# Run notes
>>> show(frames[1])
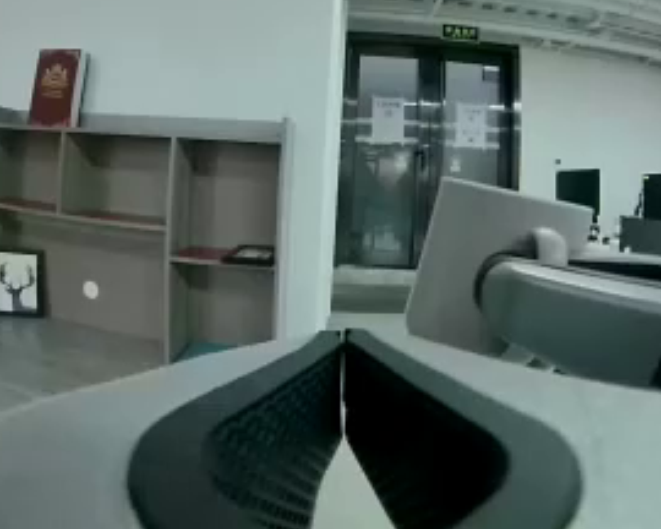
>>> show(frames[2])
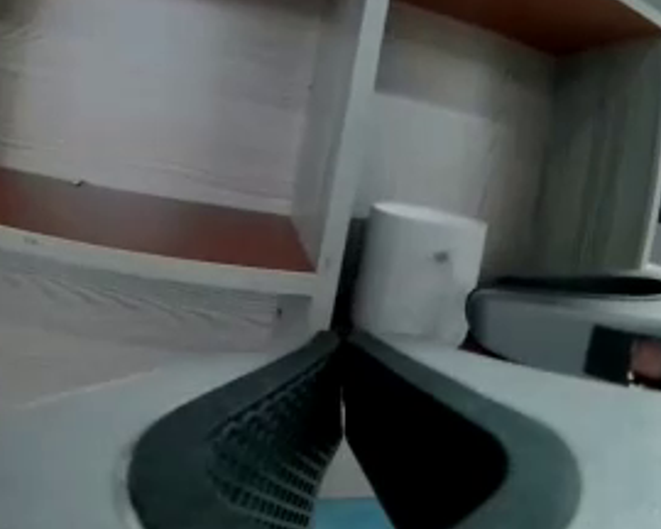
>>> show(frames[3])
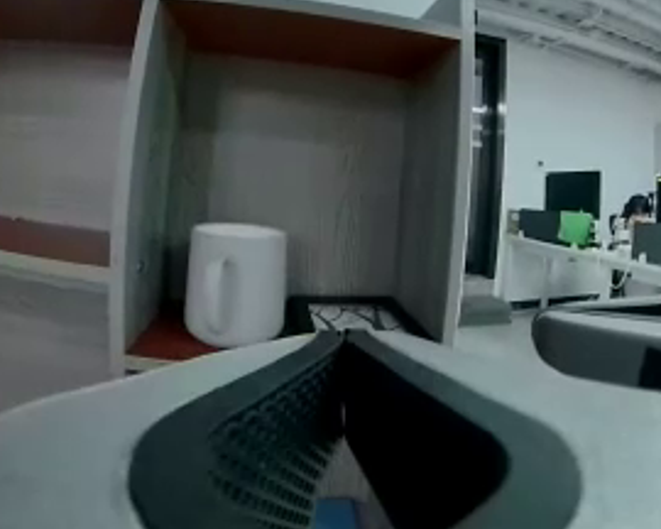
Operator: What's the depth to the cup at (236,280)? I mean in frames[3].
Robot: The picture puts the cup at (236,280) at a depth of 0.29 m.
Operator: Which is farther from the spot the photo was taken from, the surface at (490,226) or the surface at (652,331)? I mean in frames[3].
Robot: Of the pair the surface at (490,226) and the surface at (652,331), the one farther out is the surface at (490,226).
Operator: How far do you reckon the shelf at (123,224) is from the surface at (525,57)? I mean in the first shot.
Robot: The straight-line distance between the shelf at (123,224) and the surface at (525,57) is 3.90 m.
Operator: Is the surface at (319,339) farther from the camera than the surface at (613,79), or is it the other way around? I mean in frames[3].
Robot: Seen from the camera, of the surface at (319,339) and the surface at (613,79) the further one is the surface at (613,79).
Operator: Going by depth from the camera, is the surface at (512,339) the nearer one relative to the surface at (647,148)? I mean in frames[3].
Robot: Yes.
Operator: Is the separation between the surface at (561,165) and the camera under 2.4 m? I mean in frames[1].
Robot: No.
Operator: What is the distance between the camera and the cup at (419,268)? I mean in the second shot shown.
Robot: Looking through the camera, the cup at (419,268) is about 0.23 m away.
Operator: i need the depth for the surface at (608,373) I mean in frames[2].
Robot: Measured from the camera, the surface at (608,373) is 0.12 m away.
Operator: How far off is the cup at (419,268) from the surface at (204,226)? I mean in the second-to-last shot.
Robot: A straight line from the surface at (204,226) to the cup at (419,268) would be 0.13 m long.
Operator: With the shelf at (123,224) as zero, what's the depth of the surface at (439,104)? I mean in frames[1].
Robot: From the camera, the surface at (439,104) is more distant than the shelf at (123,224) by 2.49 m.
